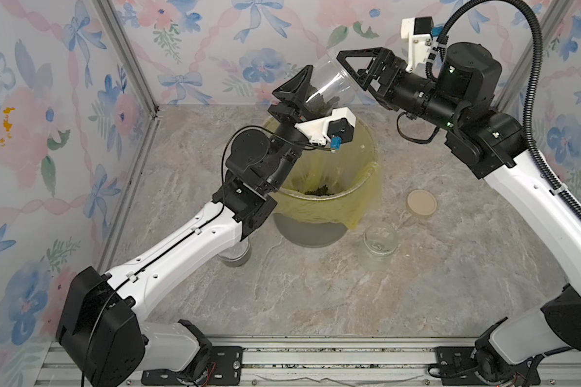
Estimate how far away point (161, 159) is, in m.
1.114
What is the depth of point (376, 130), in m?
1.182
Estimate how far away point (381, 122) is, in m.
1.203
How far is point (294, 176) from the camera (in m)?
0.941
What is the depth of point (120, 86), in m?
1.087
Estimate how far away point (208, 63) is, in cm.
113.3
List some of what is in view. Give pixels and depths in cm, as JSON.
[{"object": "beige round jar lid", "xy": [422, 202], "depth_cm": 99.4}, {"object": "yellow plastic bin liner", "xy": [330, 187], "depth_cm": 96.8}]
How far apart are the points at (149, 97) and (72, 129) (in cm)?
38.8
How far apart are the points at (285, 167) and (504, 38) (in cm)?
85.3
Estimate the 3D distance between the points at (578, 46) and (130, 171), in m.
1.301
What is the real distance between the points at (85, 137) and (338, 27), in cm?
72.8
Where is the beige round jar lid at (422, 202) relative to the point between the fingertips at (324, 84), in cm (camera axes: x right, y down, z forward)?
28.4, 26.4, 35.2
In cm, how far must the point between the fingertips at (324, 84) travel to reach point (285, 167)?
16.6
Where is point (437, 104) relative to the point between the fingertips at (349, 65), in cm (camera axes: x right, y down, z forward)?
11.4, 7.8, -9.7
